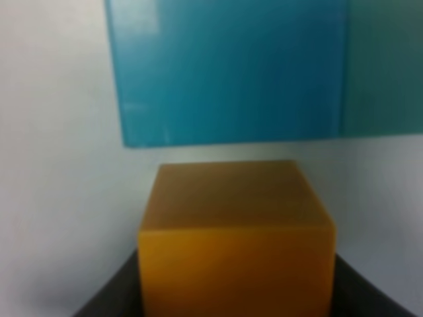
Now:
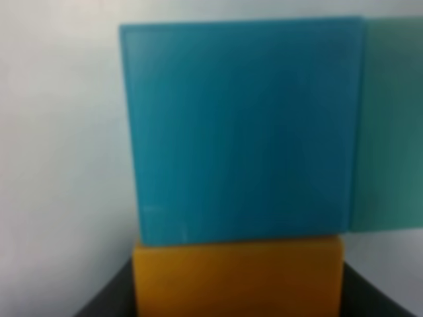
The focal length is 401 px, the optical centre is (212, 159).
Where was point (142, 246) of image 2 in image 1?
moved
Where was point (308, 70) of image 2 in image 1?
out of view
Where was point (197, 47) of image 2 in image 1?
out of view
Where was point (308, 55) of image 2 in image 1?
out of view
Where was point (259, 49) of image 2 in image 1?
out of view
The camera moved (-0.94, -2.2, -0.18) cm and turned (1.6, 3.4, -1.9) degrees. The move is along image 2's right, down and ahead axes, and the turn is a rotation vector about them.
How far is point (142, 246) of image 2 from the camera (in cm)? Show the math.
In image 1: it moved, so can't triangulate
Depth by eye ~ 8.5 cm
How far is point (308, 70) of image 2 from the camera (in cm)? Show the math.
In image 1: out of view, so can't triangulate
Depth by eye ~ 7.8 cm
